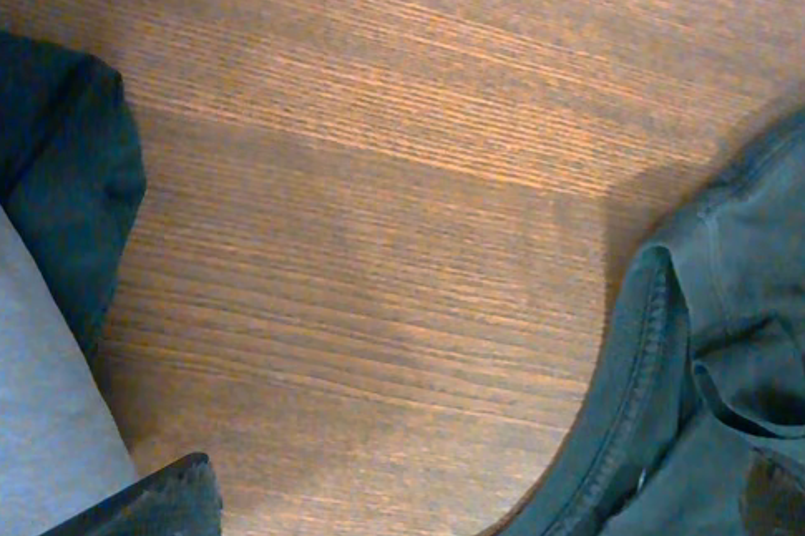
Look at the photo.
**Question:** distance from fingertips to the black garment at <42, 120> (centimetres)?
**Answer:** 18.0 centimetres

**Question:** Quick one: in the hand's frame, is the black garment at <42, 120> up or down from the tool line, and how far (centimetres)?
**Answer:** 4.6 centimetres up

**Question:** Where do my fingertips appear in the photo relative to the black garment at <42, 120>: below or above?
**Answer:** below

